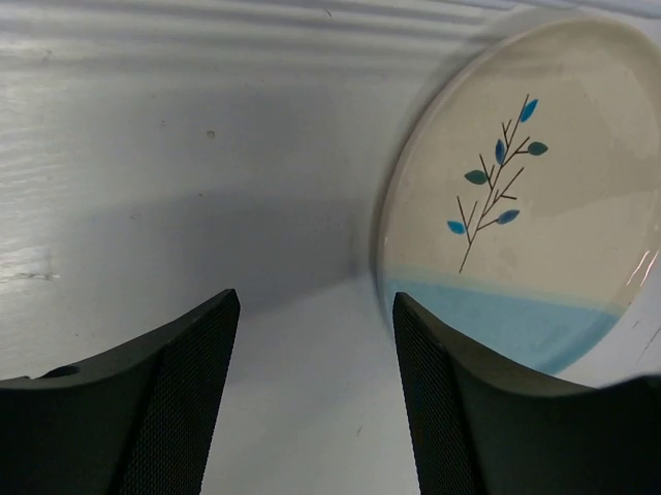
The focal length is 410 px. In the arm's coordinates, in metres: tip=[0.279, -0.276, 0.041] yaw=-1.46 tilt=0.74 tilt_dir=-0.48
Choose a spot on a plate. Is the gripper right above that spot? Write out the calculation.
Plate: pixel (520, 222)
Going straight down, the gripper lands at: (281, 270)
Offset right in the image ≈ 0.147 m
Offset up in the image ≈ 0.010 m
Image right, in the arm's axes = (cos(yaw), sin(yaw)) = (cos(-1.46), sin(-1.46)) = (0.111, -0.994)
Image up, in the arm's axes = (-sin(yaw), cos(yaw)) = (0.994, 0.111)
Move = offset right × image right + offset up × image up = 0.147 × (0.111, -0.994) + 0.010 × (0.994, 0.111) = (0.026, -0.145) m
New position = tip + move = (0.279, -0.276) + (0.026, -0.145) = (0.305, -0.421) m
Distance to move = √(0.026² + (-0.145)²) = 0.147 m
Lined up (within 0.02 m)? 0.147 ≥ 0.02, so no
